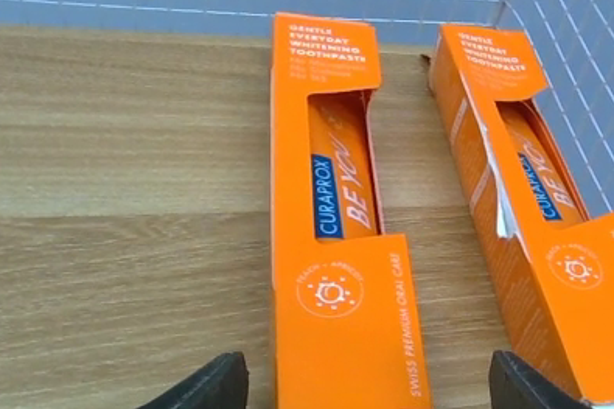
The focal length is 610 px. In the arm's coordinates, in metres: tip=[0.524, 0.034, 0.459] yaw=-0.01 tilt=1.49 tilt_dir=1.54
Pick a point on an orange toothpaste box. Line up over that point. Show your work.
Orange toothpaste box: at (353, 405)
Where the gripper would land: (366, 365)
Offset right in the picture ≈ -0.004 m
Offset up in the picture ≈ -0.015 m
Picture right, in the arm's axes = (cos(yaw), sin(yaw)) = (cos(-0.01), sin(-0.01)) = (1.000, -0.010)
Picture up, in the arm's axes = (-sin(yaw), cos(yaw)) = (0.010, 1.000)
Move = offset right * picture right + offset up * picture up = -0.004 * (1.000, -0.010) + (-0.015) * (0.010, 1.000) = (-0.004, -0.015) m
Target = tip + move = (0.524, 0.034) + (-0.004, -0.015) = (0.520, 0.019) m
Length of the move = sqrt((-0.004)^2 + (-0.015)^2) = 0.016 m
Already lined up (within 0.02 m)? 0.016 < 0.02, so yes
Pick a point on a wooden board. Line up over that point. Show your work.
Wooden board: at (81, 173)
Where the gripper would land: (366, 365)
Offset right in the picture ≈ -0.090 m
Offset up in the picture ≈ 0.072 m
Picture right, in the arm's axes = (cos(yaw), sin(yaw)) = (cos(-0.01), sin(-0.01)) = (1.000, -0.010)
Picture up, in the arm's axes = (-sin(yaw), cos(yaw)) = (0.010, 1.000)
Move = offset right * picture right + offset up * picture up = -0.090 * (1.000, -0.010) + 0.072 * (0.010, 1.000) = (-0.089, 0.073) m
Target = tip + move = (0.524, 0.034) + (-0.089, 0.073) = (0.435, 0.107) m
Length of the move = sqrt((-0.089)^2 + 0.073^2) = 0.115 m
Already lined up (within 0.02 m)? 0.115 >= 0.02, so no
